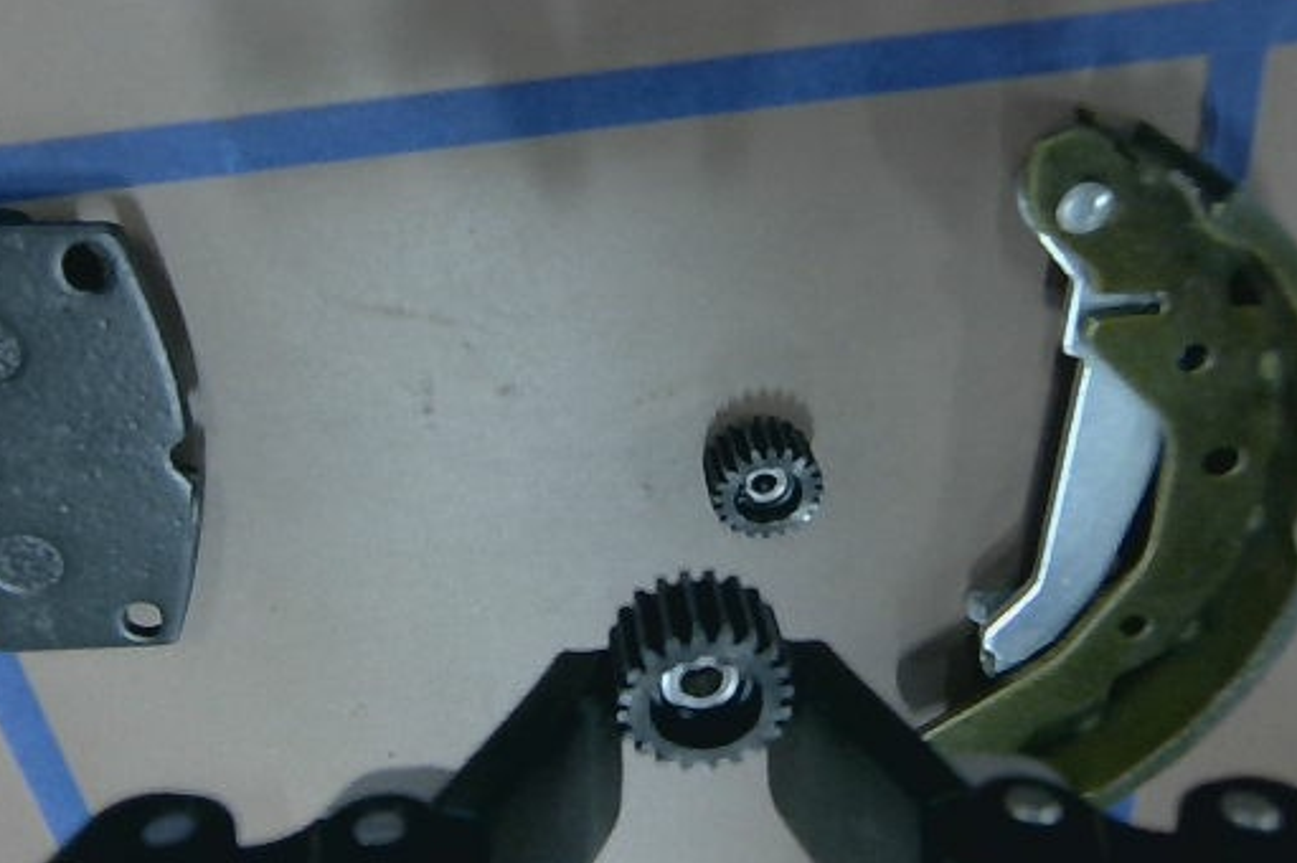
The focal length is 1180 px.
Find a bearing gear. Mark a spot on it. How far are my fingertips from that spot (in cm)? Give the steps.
Where the fingertips would meet: pixel (689, 701), depth ≈ 16.0 cm
Bearing gear: pixel (696, 643), depth ≈ 13.8 cm
Forward = object depth - fingertip depth = 13.8 - 16.0 = -2.2 cm
Right of the fingertips ≈ -0.1 cm
Down from the fingertips ≈ -1.5 cm
Straight-line distance = sqrt(forward^2 + right^2 + down^2) = sqrt((-2.2)^2 + (-0.1)^2 + (-1.5)^2) = 2.7 cm
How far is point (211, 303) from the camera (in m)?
0.204
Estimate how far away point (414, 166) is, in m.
0.196
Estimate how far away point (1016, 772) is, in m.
0.111
